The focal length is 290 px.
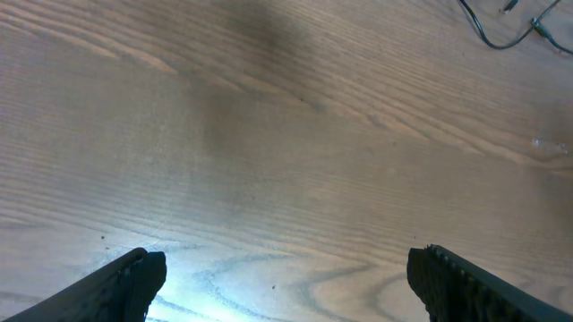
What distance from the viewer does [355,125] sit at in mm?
382

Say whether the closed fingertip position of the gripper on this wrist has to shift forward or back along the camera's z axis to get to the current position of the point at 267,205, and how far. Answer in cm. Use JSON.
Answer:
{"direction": "forward", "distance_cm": 24.5}

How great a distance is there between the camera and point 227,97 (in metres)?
0.338

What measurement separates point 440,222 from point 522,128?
0.225m

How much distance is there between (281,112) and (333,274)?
0.208m

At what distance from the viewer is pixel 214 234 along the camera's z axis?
1.055 feet

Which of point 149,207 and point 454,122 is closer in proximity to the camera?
point 149,207

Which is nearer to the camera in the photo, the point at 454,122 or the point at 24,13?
the point at 24,13

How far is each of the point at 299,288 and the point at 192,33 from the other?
32.2 centimetres

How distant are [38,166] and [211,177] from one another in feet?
0.540

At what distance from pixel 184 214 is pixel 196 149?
7.1 cm

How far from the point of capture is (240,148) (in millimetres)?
338

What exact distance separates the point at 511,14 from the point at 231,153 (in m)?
0.519

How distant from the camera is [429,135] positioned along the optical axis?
1.359 ft

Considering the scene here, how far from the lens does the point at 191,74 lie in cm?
32.9

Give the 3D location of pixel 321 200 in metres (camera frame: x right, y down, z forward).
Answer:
(0.040, 0.049, 0.360)

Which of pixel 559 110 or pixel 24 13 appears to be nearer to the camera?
pixel 24 13

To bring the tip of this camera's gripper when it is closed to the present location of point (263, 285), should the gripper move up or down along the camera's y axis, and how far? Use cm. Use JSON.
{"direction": "down", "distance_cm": 10.9}

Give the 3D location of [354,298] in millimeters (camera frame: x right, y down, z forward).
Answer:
(81, 172, 361)

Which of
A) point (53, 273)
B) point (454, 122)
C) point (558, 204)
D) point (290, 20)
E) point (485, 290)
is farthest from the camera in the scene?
point (558, 204)

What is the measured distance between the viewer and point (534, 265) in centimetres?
45.0

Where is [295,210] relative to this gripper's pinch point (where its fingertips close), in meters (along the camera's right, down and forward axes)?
(0.009, 0.026, 0.255)

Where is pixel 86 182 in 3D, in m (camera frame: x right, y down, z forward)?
(-0.205, 0.021, 0.291)

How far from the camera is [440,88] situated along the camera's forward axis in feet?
1.401

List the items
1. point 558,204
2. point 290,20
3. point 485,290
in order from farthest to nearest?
1. point 558,204
2. point 290,20
3. point 485,290

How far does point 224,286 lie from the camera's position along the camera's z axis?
12.60 inches

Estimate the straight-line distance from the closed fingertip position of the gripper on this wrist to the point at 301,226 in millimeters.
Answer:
259
